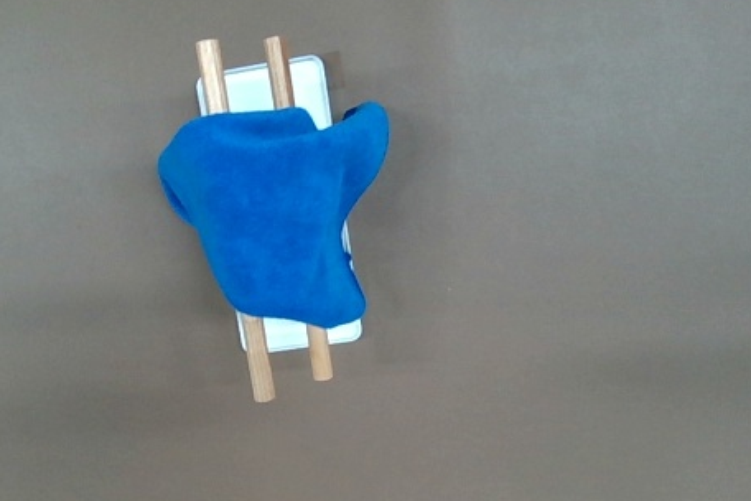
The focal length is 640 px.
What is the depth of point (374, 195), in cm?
53.8
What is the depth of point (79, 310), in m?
0.573
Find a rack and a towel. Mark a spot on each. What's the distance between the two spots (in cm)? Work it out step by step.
Rack: at (262, 374), depth ≈ 43.9 cm
Towel: at (272, 226), depth ≈ 41.3 cm
Difference in the image plane ≈ 9.9 cm
Depth difference = 43.9 − 41.3 = 2.6 cm
Straight-line distance = √(difference in the image plane² + depth difference²) = √(9.9² + 2.6²) = 10.2 cm
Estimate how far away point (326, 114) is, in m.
0.522
